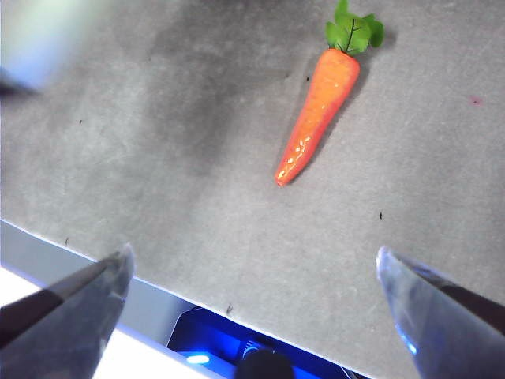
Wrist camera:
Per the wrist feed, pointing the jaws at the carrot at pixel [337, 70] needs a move up.
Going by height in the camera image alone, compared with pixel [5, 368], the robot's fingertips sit higher.
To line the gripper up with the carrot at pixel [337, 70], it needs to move 3 inches right.
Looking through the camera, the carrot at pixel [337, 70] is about 13 inches away.
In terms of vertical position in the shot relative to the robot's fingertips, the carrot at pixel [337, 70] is further up.
